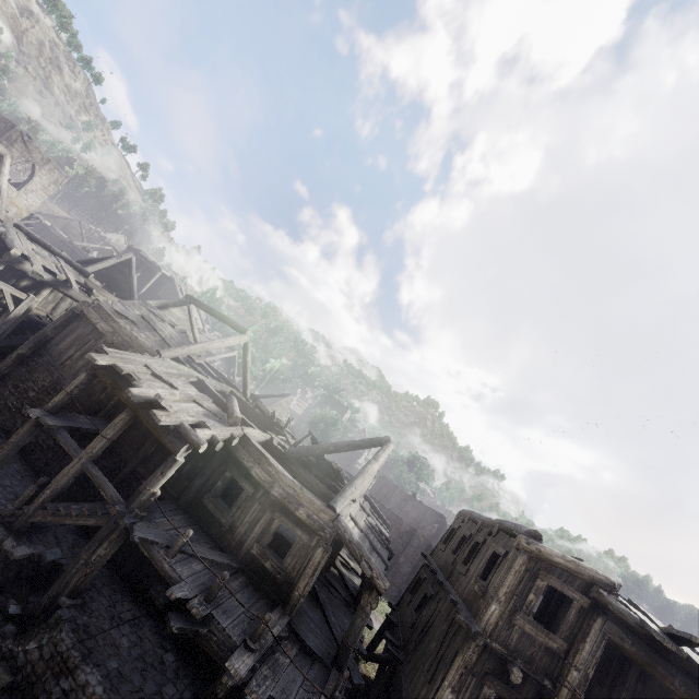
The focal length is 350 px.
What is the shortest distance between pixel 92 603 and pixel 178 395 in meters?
5.98

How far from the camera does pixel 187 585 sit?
8.83 metres

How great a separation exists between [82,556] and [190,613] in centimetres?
346

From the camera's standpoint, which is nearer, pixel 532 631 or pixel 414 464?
pixel 532 631

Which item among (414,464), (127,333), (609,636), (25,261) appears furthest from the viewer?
(414,464)

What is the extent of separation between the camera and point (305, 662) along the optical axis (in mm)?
9578

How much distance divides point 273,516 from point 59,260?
1973 cm

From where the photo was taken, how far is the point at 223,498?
46.4 ft

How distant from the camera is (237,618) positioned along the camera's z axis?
903 cm

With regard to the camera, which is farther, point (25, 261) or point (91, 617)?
point (25, 261)

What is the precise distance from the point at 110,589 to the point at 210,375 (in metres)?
11.7

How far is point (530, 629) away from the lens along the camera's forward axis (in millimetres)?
8930

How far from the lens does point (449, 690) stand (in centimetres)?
855

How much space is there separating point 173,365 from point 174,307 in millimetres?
6182

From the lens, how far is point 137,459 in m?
12.4

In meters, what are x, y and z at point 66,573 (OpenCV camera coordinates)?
(-7.52, 5.96, 9.27)

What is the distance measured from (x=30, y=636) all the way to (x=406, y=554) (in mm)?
25987

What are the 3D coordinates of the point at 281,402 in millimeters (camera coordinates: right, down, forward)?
(-7556, 5864, 38688)

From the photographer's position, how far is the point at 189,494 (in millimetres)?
11805

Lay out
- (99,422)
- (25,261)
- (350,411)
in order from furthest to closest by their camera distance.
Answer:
1. (350,411)
2. (25,261)
3. (99,422)

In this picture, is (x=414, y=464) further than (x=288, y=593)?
Yes

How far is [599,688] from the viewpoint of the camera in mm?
9961

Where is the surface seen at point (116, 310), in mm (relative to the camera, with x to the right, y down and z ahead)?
(-10315, -1715, 15461)
